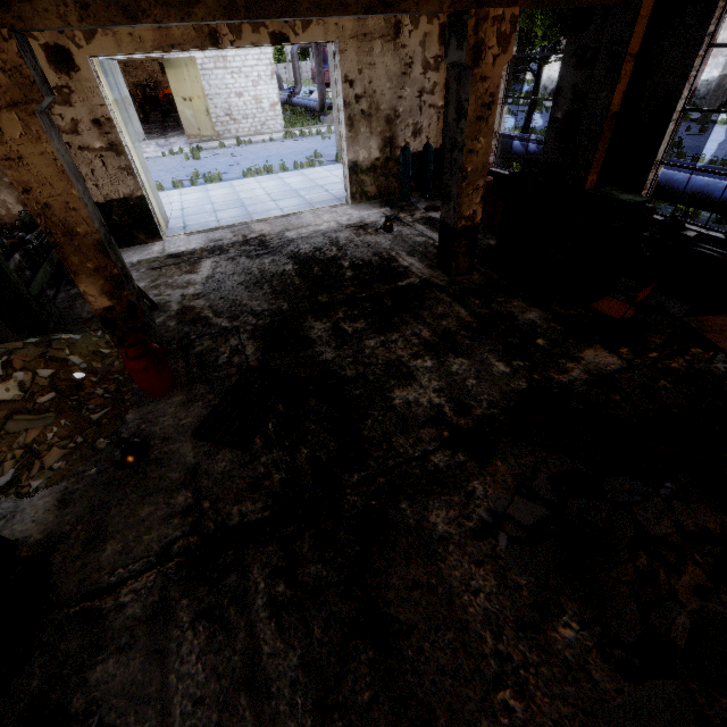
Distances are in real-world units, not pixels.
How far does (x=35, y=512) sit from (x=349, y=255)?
7011 mm

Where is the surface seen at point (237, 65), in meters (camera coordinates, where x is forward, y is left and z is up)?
(22.72, 7.85, 18.64)

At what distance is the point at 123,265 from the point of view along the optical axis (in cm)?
525

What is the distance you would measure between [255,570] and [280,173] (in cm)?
1634

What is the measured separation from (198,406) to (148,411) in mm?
679

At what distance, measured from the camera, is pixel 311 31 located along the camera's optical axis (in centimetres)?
870

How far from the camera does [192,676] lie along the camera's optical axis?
2.78 m

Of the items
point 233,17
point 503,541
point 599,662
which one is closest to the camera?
point 599,662

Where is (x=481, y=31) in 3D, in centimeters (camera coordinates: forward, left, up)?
(501, -162, 458)

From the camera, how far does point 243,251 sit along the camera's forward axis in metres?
9.09

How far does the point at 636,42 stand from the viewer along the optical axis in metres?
5.98

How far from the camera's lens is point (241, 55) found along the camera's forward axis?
22516 mm

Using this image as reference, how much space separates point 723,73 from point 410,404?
25.0 m

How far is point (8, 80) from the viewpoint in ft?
11.9

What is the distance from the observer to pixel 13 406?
4.73 meters

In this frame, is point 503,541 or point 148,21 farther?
point 148,21

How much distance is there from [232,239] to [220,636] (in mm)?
9146

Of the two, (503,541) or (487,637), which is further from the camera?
(503,541)

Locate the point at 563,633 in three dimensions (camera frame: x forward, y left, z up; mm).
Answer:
(2844, -1569, -2111)

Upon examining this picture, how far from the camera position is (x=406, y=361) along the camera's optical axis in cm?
546

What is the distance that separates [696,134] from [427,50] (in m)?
15.3

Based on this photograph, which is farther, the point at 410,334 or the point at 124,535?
the point at 410,334

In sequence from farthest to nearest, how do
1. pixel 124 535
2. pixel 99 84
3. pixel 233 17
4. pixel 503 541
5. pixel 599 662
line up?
pixel 99 84, pixel 233 17, pixel 124 535, pixel 503 541, pixel 599 662
